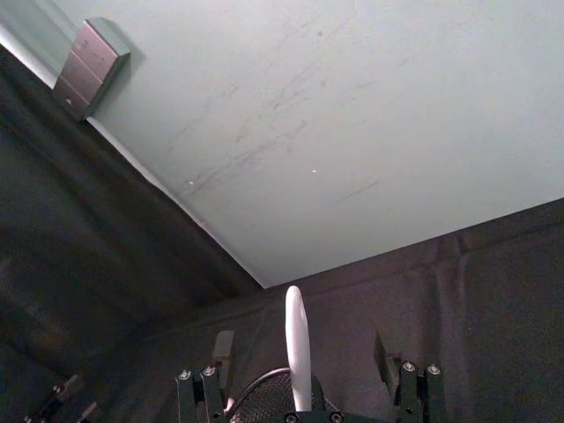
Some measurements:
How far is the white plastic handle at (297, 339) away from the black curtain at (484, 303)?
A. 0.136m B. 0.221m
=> B.
